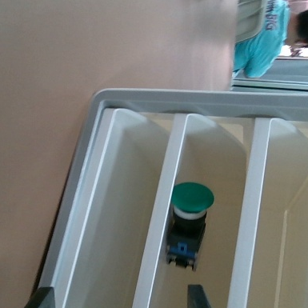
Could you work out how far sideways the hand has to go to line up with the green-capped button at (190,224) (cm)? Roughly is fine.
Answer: 5 cm to the right
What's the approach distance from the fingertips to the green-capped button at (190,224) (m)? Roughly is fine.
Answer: 0.11 m
